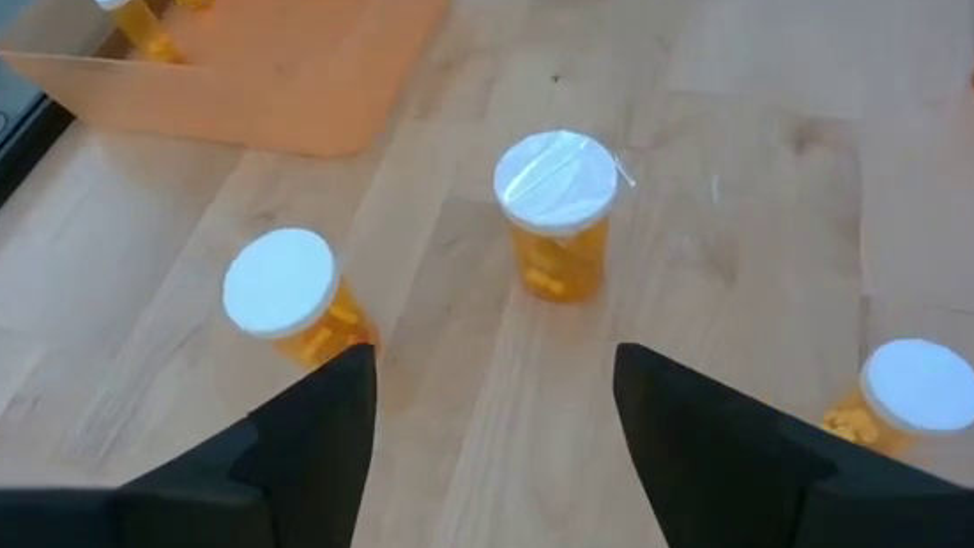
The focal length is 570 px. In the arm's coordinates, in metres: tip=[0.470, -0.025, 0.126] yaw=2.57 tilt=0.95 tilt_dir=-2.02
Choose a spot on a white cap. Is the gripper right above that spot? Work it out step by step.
White cap: at (557, 172)
Going straight down, the gripper lands at: (535, 511)
Offset right in the image ≈ 0.021 m
Offset up in the image ≈ 0.104 m
Image right, in the arm's axes = (cos(yaw), sin(yaw)) = (cos(2.57), sin(2.57)) = (-0.841, 0.541)
Image up, in the arm's axes = (-sin(yaw), cos(yaw)) = (-0.541, -0.841)
Move = offset right × image right + offset up × image up = 0.021 × (-0.841, 0.541) + 0.104 × (-0.541, -0.841) = (-0.074, -0.076) m
Target = tip + move = (0.470, -0.025) + (-0.074, -0.076) = (0.396, -0.101) m
Distance to move = √((-0.074)² + (-0.076)²) = 0.106 m
Lined up (within 0.02 m)? 0.106 ≥ 0.02, so no
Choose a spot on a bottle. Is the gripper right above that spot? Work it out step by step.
Bottle: at (290, 303)
Going straight down, the gripper lands at: (535, 511)
Offset right in the image ≈ -0.079 m
Offset up in the image ≈ 0.061 m
Image right, in the arm's axes = (cos(yaw), sin(yaw)) = (cos(2.57), sin(2.57)) = (-0.841, 0.541)
Image up, in the arm's axes = (-sin(yaw), cos(yaw)) = (-0.541, -0.841)
Move = offset right × image right + offset up × image up = -0.079 × (-0.841, 0.541) + 0.061 × (-0.541, -0.841) = (0.033, -0.094) m
Target = tip + move = (0.470, -0.025) + (0.033, -0.094) = (0.503, -0.119) m
Distance to move = √(0.033² + (-0.094)²) = 0.100 m
Lined up (within 0.02 m)? 0.100 ≥ 0.02, so no
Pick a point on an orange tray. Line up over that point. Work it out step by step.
Orange tray: at (303, 46)
Going straight down, the gripper lands at: (535, 511)
Offset right in the image ≈ -0.132 m
Offset up in the image ≈ 0.305 m
Image right, in the arm's axes = (cos(yaw), sin(yaw)) = (cos(2.57), sin(2.57)) = (-0.841, 0.541)
Image up, in the arm's axes = (-sin(yaw), cos(yaw)) = (-0.541, -0.841)
Move = offset right × image right + offset up × image up = -0.132 × (-0.841, 0.541) + 0.305 × (-0.541, -0.841) = (-0.054, -0.328) m
Target = tip + move = (0.470, -0.025) + (-0.054, -0.328) = (0.416, -0.353) m
Distance to move = √((-0.054)² + (-0.328)²) = 0.332 m
Lined up before moving (within 0.02 m)? 0.332 ≥ 0.02, so no
